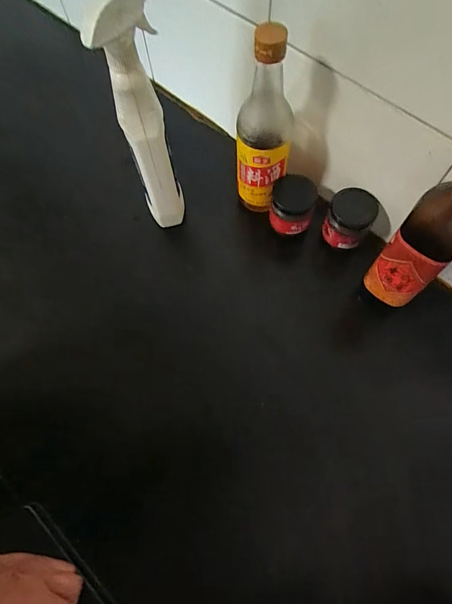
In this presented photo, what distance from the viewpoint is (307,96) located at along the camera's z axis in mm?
433

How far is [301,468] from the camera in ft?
1.726

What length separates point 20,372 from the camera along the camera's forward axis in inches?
20.44

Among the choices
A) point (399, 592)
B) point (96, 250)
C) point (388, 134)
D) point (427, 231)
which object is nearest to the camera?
point (427, 231)

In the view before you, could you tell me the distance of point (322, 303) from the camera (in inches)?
21.60

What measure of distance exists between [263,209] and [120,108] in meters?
0.238

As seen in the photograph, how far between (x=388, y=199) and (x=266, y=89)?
198mm

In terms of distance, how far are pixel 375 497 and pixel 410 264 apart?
1.070 feet

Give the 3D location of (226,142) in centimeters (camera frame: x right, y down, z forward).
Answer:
(0.2, -26.2, 60.5)

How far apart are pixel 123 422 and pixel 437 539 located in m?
0.436

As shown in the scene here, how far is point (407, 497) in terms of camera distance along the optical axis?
49.0cm

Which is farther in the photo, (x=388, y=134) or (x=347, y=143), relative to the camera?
(x=347, y=143)

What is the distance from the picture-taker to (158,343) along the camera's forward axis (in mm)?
572

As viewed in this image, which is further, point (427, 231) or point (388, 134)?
point (388, 134)

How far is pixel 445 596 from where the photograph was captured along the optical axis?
42.9cm

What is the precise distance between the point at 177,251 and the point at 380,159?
0.302m

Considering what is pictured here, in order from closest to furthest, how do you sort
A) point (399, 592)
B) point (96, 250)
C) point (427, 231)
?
point (427, 231) → point (399, 592) → point (96, 250)

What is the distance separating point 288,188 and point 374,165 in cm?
10.9

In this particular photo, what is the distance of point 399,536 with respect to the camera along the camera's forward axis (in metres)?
0.476

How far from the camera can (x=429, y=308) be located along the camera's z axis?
20.86 inches

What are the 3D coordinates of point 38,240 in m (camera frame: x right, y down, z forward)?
(-0.295, -0.097, 0.585)

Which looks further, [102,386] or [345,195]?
[102,386]

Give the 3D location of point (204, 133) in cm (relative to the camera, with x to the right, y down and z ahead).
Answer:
(-3.5, -28.0, 61.4)
